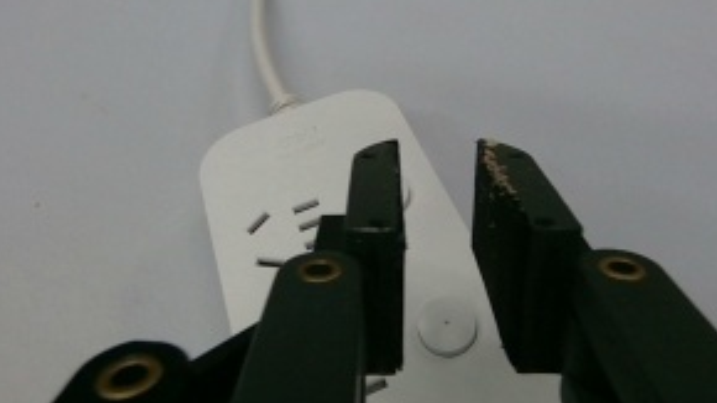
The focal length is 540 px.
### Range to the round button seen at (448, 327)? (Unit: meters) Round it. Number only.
0.13

